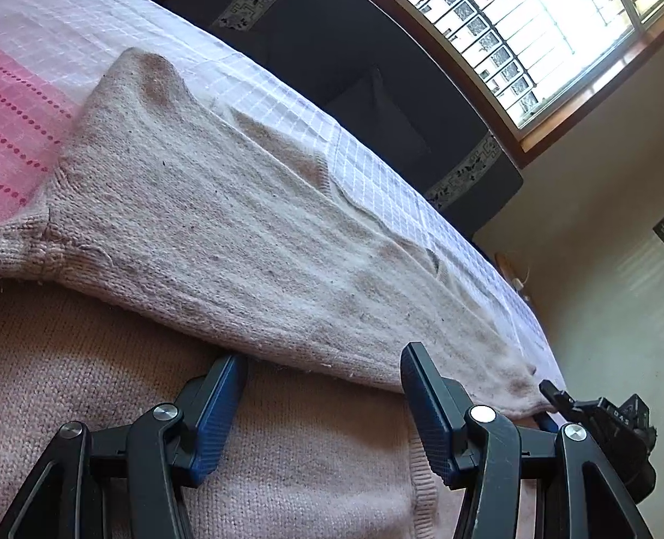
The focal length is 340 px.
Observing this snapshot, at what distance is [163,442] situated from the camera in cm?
6.5

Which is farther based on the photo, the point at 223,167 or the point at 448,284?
the point at 448,284

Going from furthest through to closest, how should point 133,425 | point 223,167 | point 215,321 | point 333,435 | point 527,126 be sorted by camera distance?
point 527,126 > point 223,167 > point 333,435 > point 215,321 > point 133,425

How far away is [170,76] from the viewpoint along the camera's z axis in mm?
151

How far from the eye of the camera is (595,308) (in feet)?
4.228

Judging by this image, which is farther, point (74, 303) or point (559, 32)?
point (559, 32)

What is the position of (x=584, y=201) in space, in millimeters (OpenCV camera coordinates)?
(1382, -357, 1416)

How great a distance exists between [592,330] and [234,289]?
5.783 feet

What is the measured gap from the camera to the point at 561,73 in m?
1.205

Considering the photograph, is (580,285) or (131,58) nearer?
(131,58)

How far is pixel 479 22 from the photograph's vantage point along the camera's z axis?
112.5 cm

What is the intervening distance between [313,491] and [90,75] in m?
0.253

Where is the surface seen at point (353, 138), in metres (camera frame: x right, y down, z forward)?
(0.028, -0.163, 0.395)

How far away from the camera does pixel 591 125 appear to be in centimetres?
116.1

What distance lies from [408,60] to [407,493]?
117.5 cm

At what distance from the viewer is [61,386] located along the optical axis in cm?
6.7

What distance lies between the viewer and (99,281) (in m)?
0.083

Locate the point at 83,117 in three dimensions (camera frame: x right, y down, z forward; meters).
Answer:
(-0.105, -0.064, 0.102)

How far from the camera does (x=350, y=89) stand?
967 mm

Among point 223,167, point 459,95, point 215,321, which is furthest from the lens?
point 459,95

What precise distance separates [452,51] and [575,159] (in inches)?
32.66

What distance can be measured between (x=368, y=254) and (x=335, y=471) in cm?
12.9

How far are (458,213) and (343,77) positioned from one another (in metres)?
0.710
